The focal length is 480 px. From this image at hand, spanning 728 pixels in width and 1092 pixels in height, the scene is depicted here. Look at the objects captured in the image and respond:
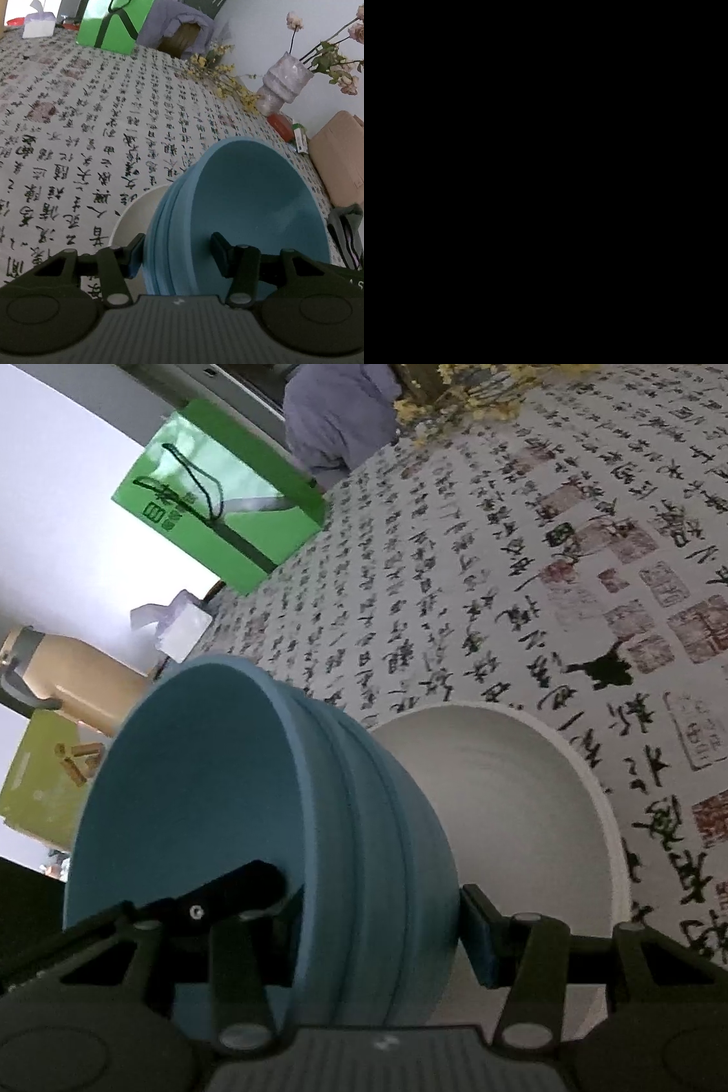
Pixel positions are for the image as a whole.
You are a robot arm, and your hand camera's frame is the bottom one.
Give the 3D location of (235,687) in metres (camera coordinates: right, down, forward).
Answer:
(-0.042, -0.014, 0.155)

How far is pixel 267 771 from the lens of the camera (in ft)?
0.581

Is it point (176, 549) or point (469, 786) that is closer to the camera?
point (469, 786)

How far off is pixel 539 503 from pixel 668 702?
21.9 centimetres

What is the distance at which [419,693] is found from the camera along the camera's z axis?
322 millimetres

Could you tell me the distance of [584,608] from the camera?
257 millimetres

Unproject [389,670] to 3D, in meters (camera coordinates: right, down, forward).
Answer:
(0.019, -0.043, 0.360)

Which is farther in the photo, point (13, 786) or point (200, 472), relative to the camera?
point (13, 786)

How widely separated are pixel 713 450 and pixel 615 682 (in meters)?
0.217

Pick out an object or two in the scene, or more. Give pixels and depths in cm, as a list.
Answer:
- tan jug (77, 685): 75.2 cm
- wide white bowl (516, 806): 21.6 cm

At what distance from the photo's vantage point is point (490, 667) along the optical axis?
11.33 inches

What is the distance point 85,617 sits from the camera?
10.699ft

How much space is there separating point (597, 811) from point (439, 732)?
0.105 metres

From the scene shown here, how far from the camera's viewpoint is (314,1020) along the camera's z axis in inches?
3.00

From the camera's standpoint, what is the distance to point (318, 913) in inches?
3.13

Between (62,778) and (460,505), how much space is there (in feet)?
2.359

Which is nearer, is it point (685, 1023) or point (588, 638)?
point (685, 1023)

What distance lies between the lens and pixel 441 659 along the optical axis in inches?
12.75
